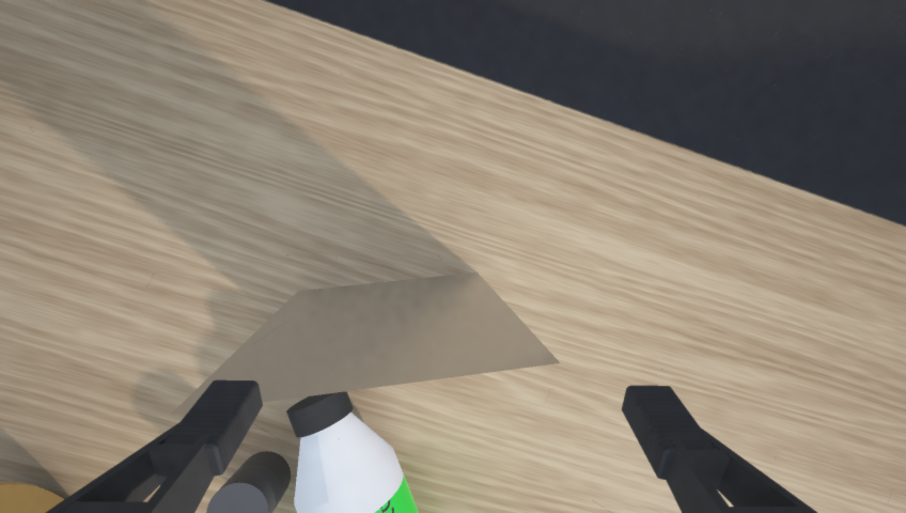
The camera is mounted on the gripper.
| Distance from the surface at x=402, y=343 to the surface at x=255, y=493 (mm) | 123 mm |
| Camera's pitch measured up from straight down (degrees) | 7 degrees |
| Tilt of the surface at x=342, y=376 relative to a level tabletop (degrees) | 77 degrees |
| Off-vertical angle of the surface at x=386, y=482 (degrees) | 37 degrees |
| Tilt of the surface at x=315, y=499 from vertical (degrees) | 56 degrees |
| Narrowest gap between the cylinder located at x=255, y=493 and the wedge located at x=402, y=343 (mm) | 63 mm |
